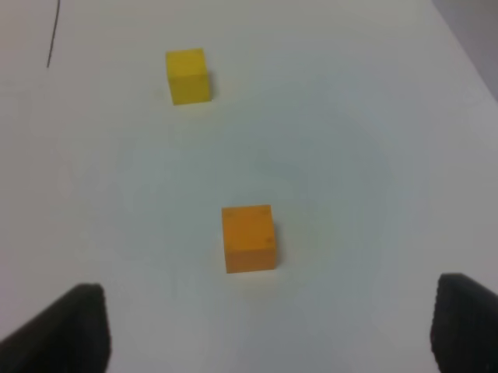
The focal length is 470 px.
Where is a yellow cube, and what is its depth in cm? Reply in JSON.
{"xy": [187, 75], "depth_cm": 46.7}
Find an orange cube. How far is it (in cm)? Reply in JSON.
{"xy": [247, 238], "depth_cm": 35.8}
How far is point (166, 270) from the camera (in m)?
0.38
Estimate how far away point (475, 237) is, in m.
0.41
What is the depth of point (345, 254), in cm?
39.3
